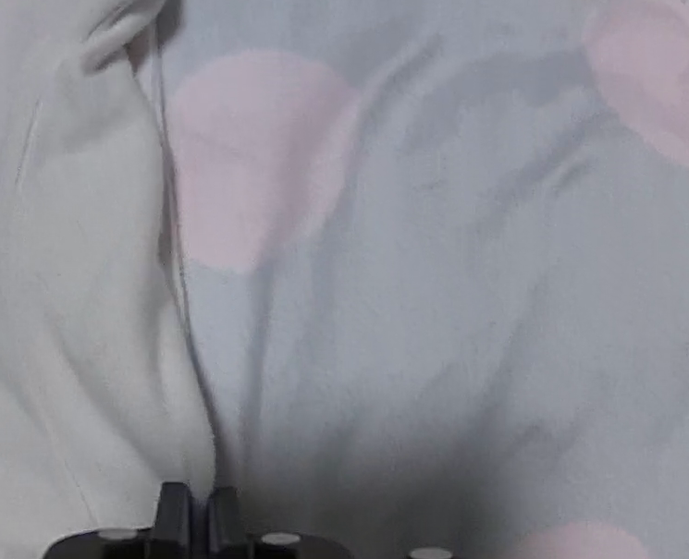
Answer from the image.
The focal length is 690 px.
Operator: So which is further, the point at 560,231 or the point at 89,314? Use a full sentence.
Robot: For the point at 560,231 versus the point at 89,314, the deeper object is the point at 560,231.
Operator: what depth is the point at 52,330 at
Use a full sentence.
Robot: The range from the camera to the point at 52,330 is 15.6 centimeters.
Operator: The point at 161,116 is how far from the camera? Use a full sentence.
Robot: The depth at the point at 161,116 is 19.6 centimeters.
